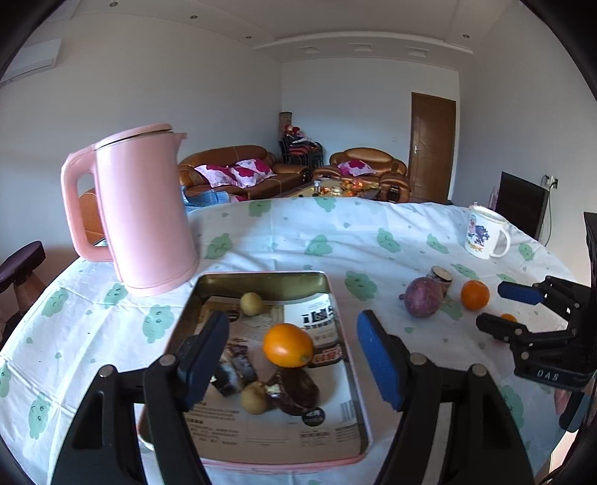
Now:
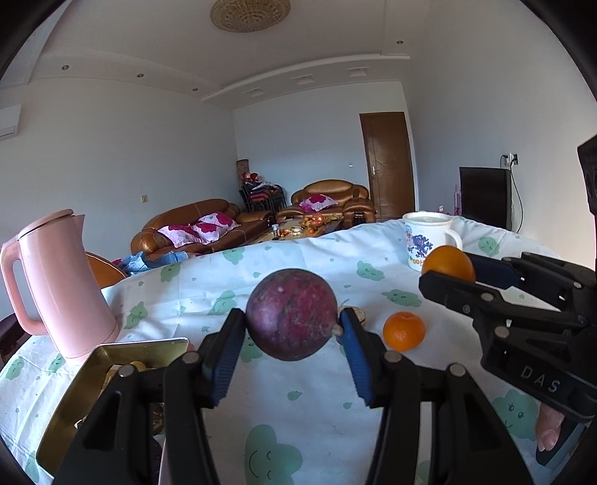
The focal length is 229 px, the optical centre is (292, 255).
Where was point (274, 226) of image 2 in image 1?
[316, 182]
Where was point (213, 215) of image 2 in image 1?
[252, 161]
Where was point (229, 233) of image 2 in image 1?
[265, 181]
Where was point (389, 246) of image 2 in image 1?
[452, 227]
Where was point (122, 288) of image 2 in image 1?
[200, 217]
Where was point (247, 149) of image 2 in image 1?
[292, 103]
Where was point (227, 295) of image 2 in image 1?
[320, 239]
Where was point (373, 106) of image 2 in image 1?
[427, 89]
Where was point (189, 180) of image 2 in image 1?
[231, 124]
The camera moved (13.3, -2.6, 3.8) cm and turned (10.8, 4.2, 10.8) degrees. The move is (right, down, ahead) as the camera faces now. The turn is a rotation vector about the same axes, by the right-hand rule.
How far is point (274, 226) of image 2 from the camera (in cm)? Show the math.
In image 1: (316, 182)
Lens distortion: small
Corrected for the turn = (316, 182) rotated by (-10.8, -4.2, -10.8) degrees = (289, 226)
Disparity in x = 289 - 274 = 15 px
Pixels from centre = 289 - 292 = -3 px
Depth = (focal length * move right - pixels from centre * move ahead) / disparity = (229 * 13.3 - (-3) * 3.8) / 15 = (3045.7 - (-11.4)) / 15 = 3057.1 / 15 = 203.8 cm
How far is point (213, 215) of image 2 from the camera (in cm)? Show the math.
In image 1: (252, 161)
Lens distortion: too large to triangulate
Depth by eye: about 298.9 cm
